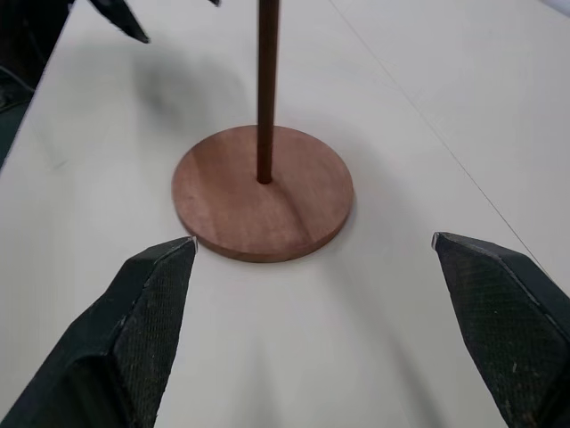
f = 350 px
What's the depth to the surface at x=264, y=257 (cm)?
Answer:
22.1 cm
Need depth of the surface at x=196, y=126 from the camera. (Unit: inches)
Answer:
12.2 in
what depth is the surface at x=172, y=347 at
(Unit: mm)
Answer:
84 mm
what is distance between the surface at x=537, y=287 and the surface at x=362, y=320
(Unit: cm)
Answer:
14.9 cm
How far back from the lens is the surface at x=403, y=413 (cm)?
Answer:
17.3 cm
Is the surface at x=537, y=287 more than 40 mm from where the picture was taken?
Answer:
Yes
